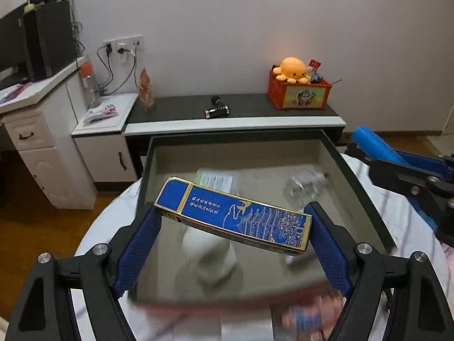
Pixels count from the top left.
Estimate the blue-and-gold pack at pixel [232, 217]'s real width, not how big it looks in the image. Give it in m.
About 0.02 m across.
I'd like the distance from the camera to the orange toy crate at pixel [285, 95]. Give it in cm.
113 cm from the camera.
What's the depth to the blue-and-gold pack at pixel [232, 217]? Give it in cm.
Its depth is about 10 cm.
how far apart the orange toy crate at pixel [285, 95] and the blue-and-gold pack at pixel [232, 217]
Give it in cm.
~111 cm
